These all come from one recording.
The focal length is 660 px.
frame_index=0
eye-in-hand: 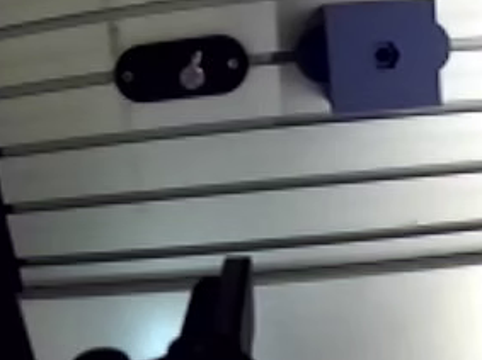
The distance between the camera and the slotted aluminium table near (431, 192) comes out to 51 cm.
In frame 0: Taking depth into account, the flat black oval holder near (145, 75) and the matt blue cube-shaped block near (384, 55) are 18 cm apart.
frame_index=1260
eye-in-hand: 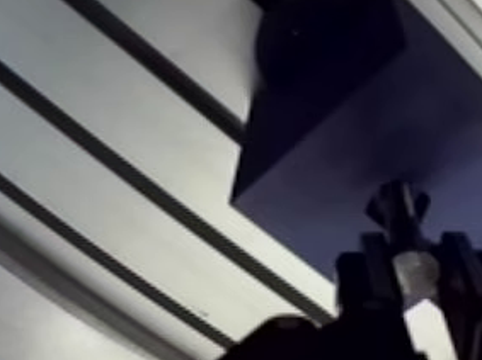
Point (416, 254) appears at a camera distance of 17 cm.
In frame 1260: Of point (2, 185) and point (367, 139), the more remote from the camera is point (2, 185).
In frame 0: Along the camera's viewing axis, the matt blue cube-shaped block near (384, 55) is 43 cm out.
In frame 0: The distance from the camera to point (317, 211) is 52 cm.
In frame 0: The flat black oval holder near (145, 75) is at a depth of 50 cm.
